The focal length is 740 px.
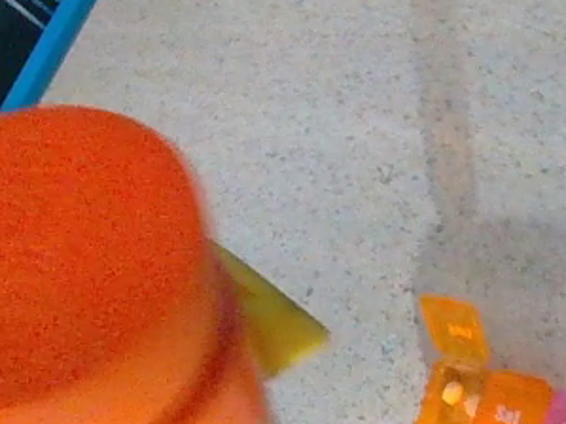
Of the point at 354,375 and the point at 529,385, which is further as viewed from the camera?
the point at 354,375

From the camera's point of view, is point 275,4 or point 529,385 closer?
point 529,385

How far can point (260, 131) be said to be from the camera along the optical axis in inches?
20.96

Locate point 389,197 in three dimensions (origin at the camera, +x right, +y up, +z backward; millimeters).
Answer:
(63, 9, -446)

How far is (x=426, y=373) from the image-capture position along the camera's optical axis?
38.4 cm

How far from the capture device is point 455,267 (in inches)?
15.86

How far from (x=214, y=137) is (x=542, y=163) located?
0.245 m

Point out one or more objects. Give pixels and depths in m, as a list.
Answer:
- containers (515, 413): 0.328 m
- bottle (42, 318): 0.085 m

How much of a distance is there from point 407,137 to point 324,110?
0.071 metres

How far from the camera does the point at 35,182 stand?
98 mm

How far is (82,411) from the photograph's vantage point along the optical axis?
0.084 m

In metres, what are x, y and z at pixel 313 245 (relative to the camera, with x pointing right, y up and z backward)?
(0.018, -0.020, -0.461)

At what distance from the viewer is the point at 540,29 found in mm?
443

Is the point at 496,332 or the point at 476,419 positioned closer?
the point at 476,419

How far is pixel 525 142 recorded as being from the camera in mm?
415

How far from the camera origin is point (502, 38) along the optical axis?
45.6 cm

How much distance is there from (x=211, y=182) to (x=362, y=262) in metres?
0.149

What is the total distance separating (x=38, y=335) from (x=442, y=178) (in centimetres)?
37.1
